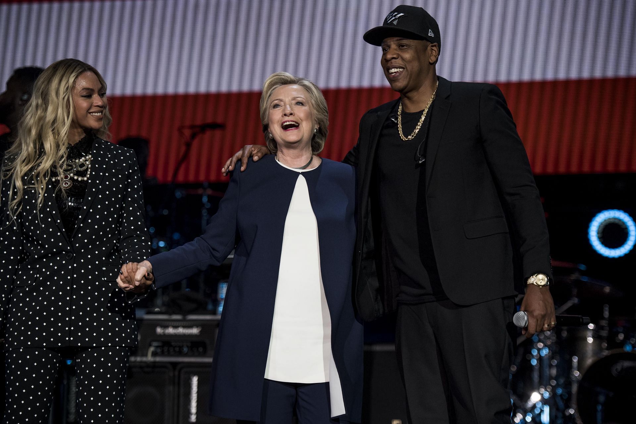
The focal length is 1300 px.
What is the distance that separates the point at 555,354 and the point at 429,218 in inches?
232

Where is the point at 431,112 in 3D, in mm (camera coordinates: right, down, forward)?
(362, -318, 4145)

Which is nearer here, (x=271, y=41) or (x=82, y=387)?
(x=82, y=387)

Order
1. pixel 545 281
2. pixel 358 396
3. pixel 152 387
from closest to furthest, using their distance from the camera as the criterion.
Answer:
pixel 545 281
pixel 358 396
pixel 152 387

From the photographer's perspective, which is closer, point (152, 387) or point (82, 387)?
point (82, 387)

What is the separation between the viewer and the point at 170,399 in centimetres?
773

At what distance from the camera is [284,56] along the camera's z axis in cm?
1094

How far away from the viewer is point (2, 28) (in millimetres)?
11727

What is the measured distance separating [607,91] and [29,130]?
6.60m

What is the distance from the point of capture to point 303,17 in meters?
11.0

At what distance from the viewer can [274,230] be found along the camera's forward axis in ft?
14.2

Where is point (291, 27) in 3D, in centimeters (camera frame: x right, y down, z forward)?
(-22, -155, 1094)

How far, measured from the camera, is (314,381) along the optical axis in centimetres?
410

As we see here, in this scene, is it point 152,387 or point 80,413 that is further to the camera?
point 152,387

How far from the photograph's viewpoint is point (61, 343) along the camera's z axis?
4129 millimetres

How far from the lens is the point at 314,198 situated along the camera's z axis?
175 inches

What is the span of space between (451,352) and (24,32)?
862cm

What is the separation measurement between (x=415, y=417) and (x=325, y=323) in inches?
19.4

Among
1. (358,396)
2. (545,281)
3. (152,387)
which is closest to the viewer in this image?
(545,281)

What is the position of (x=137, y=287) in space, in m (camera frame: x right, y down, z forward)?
(-0.58, 0.24, 4.17)

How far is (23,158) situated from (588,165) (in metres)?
6.78

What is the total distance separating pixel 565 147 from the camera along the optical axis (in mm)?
10375

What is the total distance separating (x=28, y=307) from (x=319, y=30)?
6.93 metres
